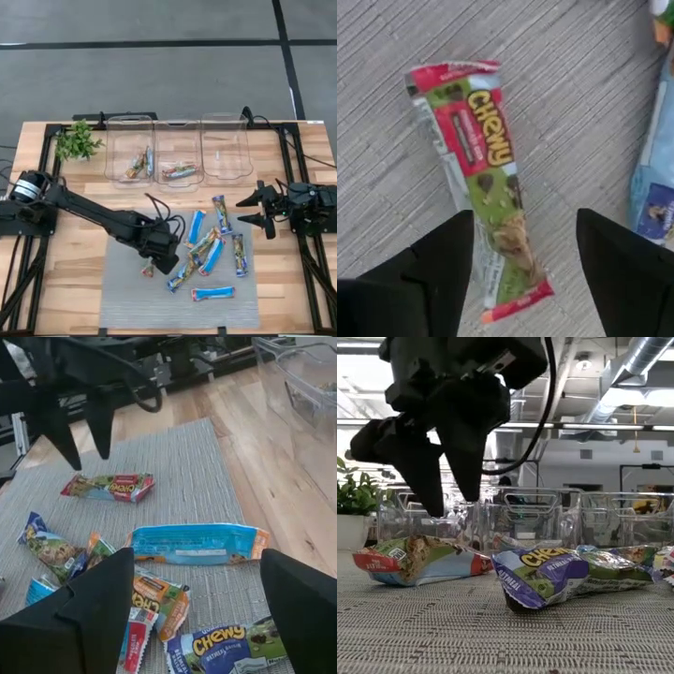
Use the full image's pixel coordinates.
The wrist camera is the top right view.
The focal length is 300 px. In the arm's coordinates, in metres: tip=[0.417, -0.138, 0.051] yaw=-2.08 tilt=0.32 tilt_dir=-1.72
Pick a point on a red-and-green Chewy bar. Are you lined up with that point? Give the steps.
Red-and-green Chewy bar: at (478, 168)
Spot straight below the gripper: (498, 194)
Offset right in the image: about -0.009 m
Offset up in the image: about 0.012 m
Image right, in the arm's axes = (cos(yaw), sin(yaw)) = (cos(-2.08), sin(-2.08)) = (-0.487, -0.873)
Image up, in the arm's axes = (-sin(yaw), cos(yaw)) = (0.873, -0.487)
Move = offset right * image right + offset up * image up = -0.009 * (-0.487, -0.873) + 0.012 * (0.873, -0.487) = (0.015, 0.002) m
Goal = tip + move = (0.417, -0.138) + (0.015, 0.002) = (0.432, -0.136) m
Length of the move = sqrt(0.015^2 + 0.002^2) = 0.015 m
Lined up (within 0.02 m)? 0.015 < 0.02, so yes
